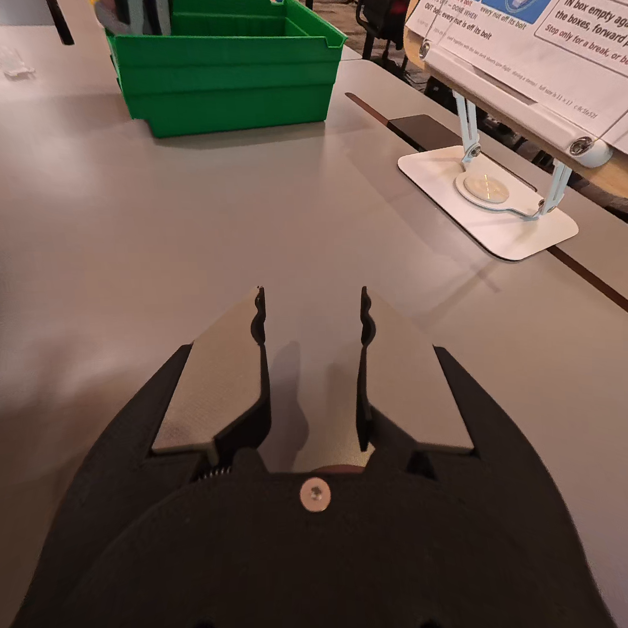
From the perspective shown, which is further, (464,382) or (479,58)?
(479,58)

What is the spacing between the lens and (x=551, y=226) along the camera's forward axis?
0.350 metres

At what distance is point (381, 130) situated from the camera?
0.449 meters

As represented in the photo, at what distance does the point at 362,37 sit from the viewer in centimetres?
337.5

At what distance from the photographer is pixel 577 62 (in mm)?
200

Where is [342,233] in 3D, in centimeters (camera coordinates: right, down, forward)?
(3.3, -9.3, 30.3)

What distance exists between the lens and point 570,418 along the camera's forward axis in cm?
21.6

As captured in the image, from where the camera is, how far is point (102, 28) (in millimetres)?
547

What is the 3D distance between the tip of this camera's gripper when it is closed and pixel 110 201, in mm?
281

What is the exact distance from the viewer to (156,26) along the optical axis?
36.3 centimetres

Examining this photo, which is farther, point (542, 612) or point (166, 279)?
point (166, 279)

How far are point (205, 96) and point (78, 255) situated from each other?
0.852 ft

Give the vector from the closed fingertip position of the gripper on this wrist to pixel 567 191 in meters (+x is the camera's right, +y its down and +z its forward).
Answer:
(0.395, -0.176, 0.257)

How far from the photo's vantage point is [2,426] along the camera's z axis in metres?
0.170

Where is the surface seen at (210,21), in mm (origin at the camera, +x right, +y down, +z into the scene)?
(-167, -471, 424)

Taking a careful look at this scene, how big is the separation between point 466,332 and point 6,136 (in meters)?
0.579

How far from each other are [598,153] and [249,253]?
291 mm

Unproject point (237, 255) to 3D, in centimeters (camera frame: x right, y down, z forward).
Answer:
(-7.8, -5.9, 26.7)

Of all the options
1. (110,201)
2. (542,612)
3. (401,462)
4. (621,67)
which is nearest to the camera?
(542,612)

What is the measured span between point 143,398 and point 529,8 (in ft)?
1.257

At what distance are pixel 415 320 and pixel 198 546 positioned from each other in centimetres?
24.0

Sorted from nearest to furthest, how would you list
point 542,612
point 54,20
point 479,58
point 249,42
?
point 542,612 → point 479,58 → point 249,42 → point 54,20

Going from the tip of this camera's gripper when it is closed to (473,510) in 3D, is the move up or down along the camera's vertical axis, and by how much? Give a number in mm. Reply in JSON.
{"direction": "down", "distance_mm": 50}

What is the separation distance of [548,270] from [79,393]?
1.540ft

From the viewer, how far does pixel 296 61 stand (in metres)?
0.350

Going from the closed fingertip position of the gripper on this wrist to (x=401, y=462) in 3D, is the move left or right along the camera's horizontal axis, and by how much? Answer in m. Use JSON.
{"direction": "right", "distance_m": 0.022}

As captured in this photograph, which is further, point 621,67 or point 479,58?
point 479,58
